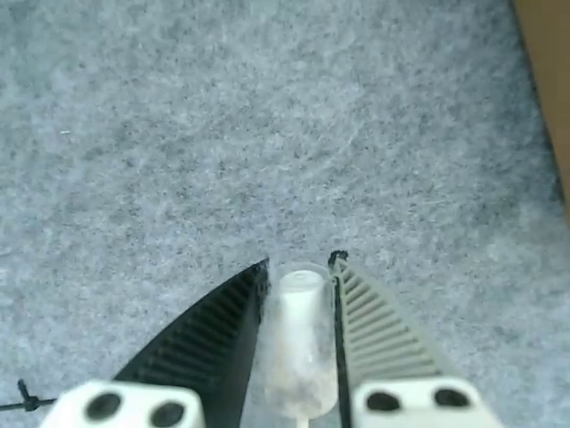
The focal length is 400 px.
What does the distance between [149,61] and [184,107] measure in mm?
17

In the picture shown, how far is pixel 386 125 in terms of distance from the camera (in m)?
0.12

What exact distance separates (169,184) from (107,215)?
2.6 centimetres

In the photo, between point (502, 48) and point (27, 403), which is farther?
point (27, 403)

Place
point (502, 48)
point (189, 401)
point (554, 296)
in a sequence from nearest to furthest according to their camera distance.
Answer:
point (189, 401)
point (502, 48)
point (554, 296)

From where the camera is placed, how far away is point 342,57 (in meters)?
0.12

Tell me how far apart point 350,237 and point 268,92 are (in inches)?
2.16

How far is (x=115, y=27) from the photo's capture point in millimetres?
123

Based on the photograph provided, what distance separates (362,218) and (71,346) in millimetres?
126

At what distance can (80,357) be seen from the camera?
163mm

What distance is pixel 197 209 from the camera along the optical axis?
0.455ft

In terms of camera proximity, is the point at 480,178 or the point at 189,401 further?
the point at 480,178

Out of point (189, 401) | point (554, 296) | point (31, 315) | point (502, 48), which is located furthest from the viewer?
point (31, 315)

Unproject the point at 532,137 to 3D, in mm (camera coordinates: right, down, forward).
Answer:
(75, -23, 122)

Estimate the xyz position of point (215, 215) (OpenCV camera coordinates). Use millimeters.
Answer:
(-23, 1, 139)

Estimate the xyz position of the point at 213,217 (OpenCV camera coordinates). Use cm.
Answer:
(-2.4, 0.1, 13.9)

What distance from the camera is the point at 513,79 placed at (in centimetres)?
11.8

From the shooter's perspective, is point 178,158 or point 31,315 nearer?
point 178,158

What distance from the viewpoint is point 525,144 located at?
12.3 cm

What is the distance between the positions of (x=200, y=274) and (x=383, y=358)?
0.08 metres

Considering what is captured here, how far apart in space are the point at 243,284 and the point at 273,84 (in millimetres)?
62

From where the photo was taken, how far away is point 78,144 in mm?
135

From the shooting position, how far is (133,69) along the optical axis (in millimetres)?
126
